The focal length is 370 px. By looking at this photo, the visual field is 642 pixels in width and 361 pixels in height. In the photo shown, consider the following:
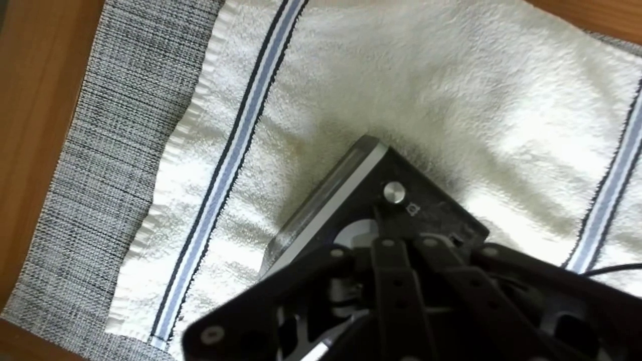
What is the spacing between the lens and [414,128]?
0.23 m

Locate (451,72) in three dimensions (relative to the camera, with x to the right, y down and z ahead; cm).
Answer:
(8.0, -6.9, 23.1)

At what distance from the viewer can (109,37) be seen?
0.872 feet

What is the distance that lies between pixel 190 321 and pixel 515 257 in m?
0.22

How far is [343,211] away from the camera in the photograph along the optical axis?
0.591ft

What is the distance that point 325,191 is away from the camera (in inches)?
8.46

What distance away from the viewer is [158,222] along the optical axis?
0.857 feet

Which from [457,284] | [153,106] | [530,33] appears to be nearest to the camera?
[457,284]

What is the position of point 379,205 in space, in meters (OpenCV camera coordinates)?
(0.025, 0.010, 0.167)

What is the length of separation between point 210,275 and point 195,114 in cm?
11.3

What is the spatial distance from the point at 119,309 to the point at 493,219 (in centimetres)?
26.5

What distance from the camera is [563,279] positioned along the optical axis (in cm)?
10.6

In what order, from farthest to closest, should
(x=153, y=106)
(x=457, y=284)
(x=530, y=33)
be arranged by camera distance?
(x=153, y=106) > (x=530, y=33) > (x=457, y=284)

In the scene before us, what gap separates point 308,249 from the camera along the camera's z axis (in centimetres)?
18.2

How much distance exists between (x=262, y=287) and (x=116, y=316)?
0.22 metres

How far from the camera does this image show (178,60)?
26.0 cm

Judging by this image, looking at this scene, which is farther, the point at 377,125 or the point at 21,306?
the point at 21,306

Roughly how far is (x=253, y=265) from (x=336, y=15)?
17.5 cm

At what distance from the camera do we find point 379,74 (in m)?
0.24

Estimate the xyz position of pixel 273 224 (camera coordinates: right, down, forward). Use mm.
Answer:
(-34, 28, 249)

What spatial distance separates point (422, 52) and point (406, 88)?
0.02 metres

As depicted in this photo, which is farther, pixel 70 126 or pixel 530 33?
pixel 70 126
